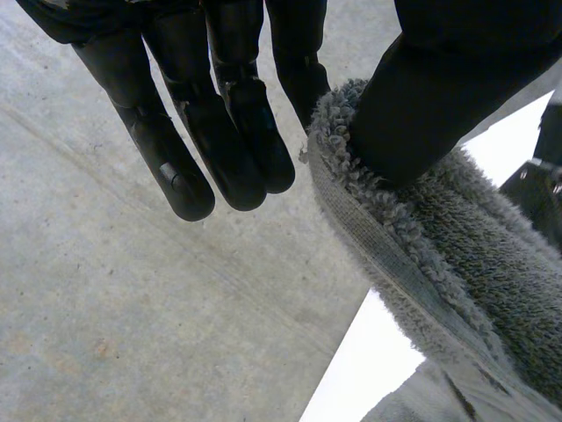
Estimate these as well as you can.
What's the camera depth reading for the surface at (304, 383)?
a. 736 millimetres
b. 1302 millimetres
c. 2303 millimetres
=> a.
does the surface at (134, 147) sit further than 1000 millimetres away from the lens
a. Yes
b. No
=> b.
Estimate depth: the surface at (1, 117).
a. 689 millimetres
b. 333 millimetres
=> a.
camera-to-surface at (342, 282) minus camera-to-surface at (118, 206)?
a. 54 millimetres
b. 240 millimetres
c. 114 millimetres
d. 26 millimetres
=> c.
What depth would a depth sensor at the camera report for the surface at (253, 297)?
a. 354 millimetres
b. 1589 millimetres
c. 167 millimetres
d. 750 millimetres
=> d.
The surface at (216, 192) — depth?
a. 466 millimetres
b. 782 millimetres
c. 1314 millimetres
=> b.
